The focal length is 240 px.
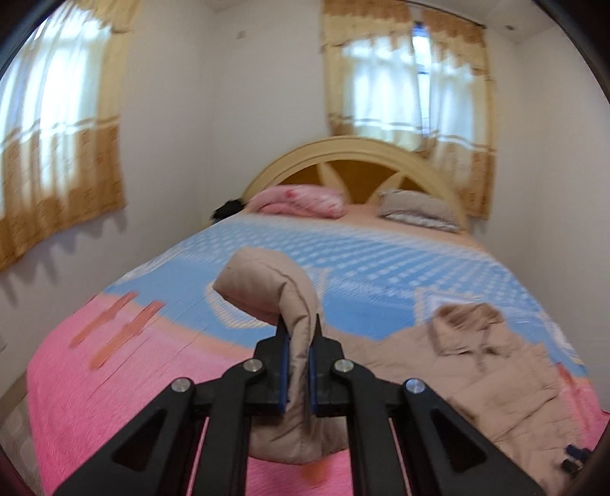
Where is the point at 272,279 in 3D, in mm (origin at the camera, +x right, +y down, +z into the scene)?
(-13, 9, 116)

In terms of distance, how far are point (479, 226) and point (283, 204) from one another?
1.50 m

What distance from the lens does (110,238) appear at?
45.09 inches

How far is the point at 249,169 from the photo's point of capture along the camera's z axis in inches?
68.45

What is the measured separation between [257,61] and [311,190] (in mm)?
1276

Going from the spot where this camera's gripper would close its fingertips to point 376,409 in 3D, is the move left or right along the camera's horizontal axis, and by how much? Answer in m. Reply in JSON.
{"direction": "right", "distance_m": 0.022}

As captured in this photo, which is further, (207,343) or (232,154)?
(232,154)

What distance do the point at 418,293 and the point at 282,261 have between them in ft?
1.96

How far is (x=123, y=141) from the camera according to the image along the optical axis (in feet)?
3.46

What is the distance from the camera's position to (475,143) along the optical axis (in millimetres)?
1188

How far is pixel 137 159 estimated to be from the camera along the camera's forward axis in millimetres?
1204

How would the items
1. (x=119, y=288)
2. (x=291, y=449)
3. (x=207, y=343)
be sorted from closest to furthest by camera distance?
(x=291, y=449) < (x=207, y=343) < (x=119, y=288)

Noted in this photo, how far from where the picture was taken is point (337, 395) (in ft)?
0.21

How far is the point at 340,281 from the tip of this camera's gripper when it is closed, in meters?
0.54

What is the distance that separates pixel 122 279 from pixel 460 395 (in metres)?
0.89

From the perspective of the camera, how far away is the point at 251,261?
123mm

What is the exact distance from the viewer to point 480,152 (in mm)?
1191

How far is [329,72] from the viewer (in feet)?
4.20

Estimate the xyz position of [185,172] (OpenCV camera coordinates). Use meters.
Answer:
(-0.914, -0.716, 1.646)

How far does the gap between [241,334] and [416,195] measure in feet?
4.61

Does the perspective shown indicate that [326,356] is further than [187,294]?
No

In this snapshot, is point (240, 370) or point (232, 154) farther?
point (232, 154)

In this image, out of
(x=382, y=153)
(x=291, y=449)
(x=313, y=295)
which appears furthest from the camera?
(x=382, y=153)

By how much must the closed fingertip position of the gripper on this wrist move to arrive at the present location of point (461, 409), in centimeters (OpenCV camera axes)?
(24.6, 18.9, 11.0)

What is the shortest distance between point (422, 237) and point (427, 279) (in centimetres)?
49.4

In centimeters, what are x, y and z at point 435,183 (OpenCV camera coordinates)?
(96.0, -54.7, 139.1)

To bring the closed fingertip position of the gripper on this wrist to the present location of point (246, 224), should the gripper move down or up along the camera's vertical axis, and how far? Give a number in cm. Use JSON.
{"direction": "up", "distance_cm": 21.1}
